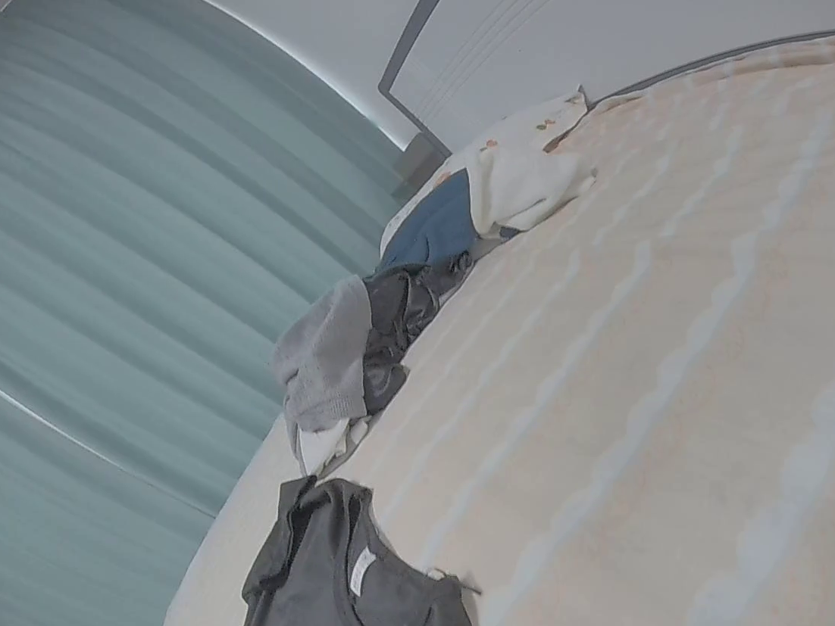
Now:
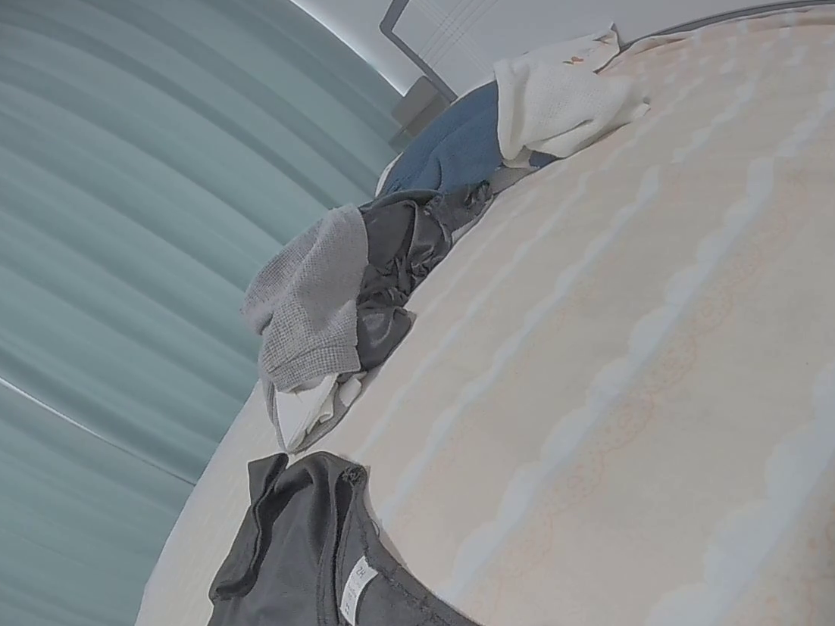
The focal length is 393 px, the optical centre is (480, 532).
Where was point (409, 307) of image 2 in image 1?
[405, 363]
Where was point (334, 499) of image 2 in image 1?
[347, 513]
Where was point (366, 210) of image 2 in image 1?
[369, 281]
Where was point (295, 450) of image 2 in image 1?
[319, 476]
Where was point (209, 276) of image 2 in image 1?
[229, 320]
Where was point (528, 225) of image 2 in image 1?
[493, 296]
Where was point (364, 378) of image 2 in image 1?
[369, 421]
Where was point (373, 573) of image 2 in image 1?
[373, 557]
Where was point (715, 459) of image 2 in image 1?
[567, 468]
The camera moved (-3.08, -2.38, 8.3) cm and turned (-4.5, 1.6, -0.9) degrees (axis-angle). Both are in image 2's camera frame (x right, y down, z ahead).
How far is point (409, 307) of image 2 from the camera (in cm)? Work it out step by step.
In image 1: (405, 363)
Lens distortion: too large to triangulate
Estimated depth ≈ 35.0 cm
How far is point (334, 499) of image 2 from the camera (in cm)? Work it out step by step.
In image 1: (347, 513)
Lens distortion: small
Corrected for the turn = (347, 513) rotated by (4.5, -1.6, 0.9) degrees = (334, 479)
Disparity in y = 479 - 499 = -20 px
Pixels from centre = 479 - 532 = -53 px
Depth = (focal length × move down - pixels from centre × move ahead) / disparity = (393 × (-2.38) - (-53) × 8.3) / (-20) = (-935.34 - (-439.9)) / (-20) = -495.44 / (-20) = 24.8 cm
